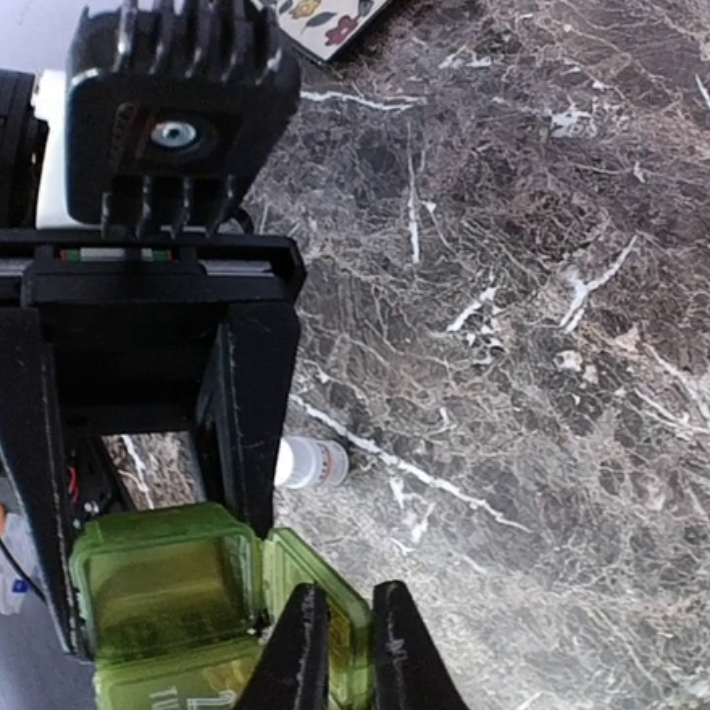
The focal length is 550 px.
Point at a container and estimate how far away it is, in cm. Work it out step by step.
Location: (310, 463)
Opposite edges: (310, 488), (316, 441)
Size in the image = sqrt((316 - 310)^2 + (488 - 441)^2) = 47 px
Physical size: about 2.9 cm
Depth = focal length * physical size / size in the image = 550 * 2.9 / 47 = 33.9 cm
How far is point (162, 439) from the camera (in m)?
0.462
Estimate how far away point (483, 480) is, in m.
0.306
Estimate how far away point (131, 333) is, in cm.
13.4
